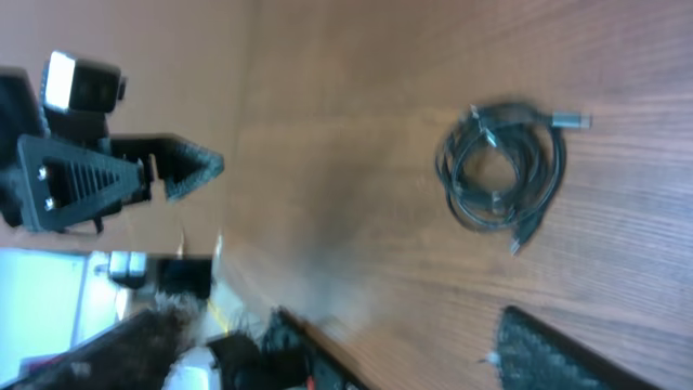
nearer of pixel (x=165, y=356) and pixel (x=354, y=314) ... pixel (x=165, y=356)
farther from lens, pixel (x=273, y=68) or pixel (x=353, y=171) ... pixel (x=273, y=68)
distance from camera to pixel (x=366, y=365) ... 18.3 inches
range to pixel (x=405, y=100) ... 19.3 inches
